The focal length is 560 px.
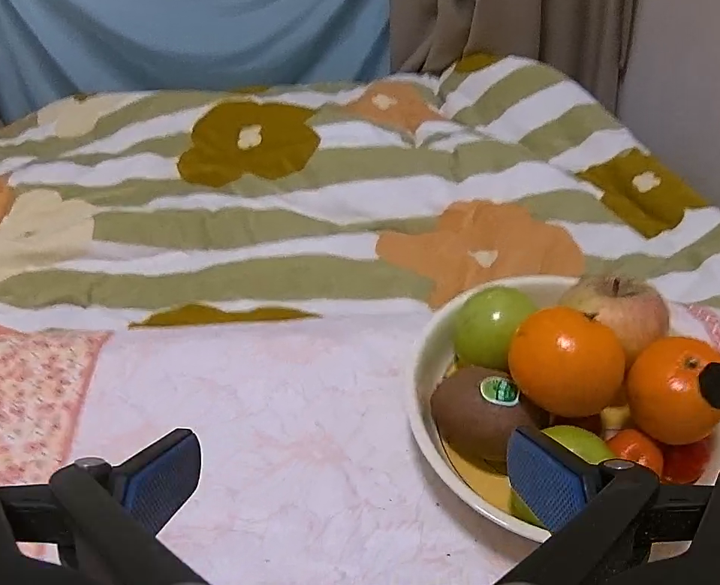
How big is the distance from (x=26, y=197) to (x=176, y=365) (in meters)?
0.73

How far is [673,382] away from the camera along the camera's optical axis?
0.25m

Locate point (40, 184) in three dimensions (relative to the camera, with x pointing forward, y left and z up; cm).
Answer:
(90.1, 58.7, 20.3)

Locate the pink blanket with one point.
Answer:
(272,410)

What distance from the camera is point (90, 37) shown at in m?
1.28

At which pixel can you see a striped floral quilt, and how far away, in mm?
(227, 208), 832 mm

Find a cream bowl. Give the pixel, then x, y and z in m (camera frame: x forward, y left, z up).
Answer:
[427, 432], at (0.278, -0.034, -0.071)

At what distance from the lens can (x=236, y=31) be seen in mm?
1352

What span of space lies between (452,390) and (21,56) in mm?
1569

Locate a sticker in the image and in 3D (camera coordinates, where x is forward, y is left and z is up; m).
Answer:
(501, 391), at (0.280, -0.073, -0.051)

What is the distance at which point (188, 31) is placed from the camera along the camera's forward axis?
4.355 feet

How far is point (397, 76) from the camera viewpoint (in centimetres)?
126.7

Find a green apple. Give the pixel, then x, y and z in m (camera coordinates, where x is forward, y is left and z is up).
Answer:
[489,325], at (0.318, -0.075, -0.019)

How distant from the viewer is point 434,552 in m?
0.26

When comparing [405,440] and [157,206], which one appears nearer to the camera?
[405,440]

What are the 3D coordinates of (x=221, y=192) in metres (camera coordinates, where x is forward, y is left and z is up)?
(0.871, 0.220, 0.160)

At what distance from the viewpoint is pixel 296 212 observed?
0.82m

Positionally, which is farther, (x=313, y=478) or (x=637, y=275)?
(x=637, y=275)

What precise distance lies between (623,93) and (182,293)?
125.5 cm

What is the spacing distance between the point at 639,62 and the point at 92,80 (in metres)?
1.46

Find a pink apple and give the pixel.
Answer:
[617,306]

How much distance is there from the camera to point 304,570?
250mm

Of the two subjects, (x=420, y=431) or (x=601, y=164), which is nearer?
(x=420, y=431)
